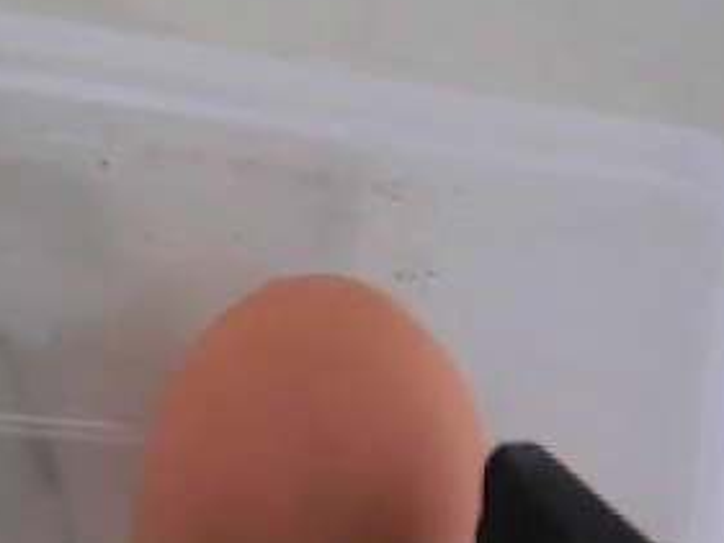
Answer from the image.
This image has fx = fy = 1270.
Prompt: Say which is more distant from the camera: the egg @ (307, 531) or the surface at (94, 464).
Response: The surface at (94, 464).

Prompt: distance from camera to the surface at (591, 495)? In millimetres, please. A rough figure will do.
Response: About 110 mm.

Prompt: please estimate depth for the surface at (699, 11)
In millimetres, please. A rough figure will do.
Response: About 198 mm.

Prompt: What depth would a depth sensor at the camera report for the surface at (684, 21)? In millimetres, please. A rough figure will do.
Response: About 197 mm.

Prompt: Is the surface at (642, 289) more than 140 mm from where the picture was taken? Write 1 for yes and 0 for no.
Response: 1

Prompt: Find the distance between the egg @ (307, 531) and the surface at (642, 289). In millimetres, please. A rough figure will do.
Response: About 82 mm.

